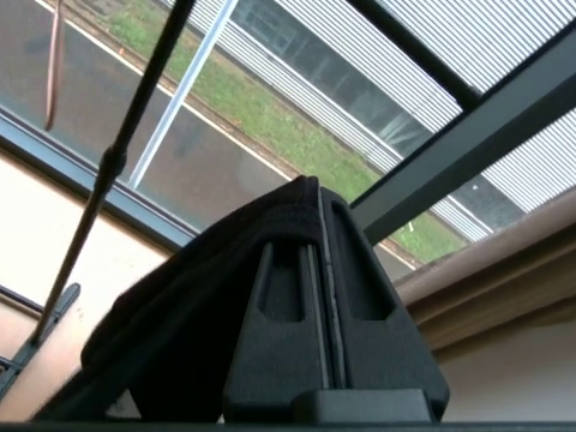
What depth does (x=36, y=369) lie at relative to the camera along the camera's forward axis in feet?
3.353

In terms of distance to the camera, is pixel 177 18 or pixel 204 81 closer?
pixel 177 18

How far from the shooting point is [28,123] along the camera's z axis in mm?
1334

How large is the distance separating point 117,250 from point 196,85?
0.625 m

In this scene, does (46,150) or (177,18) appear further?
(46,150)

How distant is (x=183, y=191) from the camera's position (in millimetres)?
1443

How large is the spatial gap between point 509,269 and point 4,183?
1.504 meters

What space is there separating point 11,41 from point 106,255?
0.718m

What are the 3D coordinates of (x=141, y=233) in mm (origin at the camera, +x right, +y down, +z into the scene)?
(-542, 64, 1422)

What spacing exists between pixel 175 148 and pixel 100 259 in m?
0.449

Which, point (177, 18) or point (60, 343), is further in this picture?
point (60, 343)

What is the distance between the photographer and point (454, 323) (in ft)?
3.675

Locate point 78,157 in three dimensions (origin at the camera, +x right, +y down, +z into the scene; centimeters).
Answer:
(-75.4, -21.0, 138.0)

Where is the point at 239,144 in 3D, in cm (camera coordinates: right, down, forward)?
(-15.5, -22.9, 124.4)

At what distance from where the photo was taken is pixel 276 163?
126.9 cm

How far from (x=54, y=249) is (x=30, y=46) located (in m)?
0.626

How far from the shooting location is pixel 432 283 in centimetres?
108.4

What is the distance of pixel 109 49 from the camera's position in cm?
111.1

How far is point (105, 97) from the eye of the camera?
4.041ft

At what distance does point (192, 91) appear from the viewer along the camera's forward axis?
114.6cm

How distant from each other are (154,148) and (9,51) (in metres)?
0.518
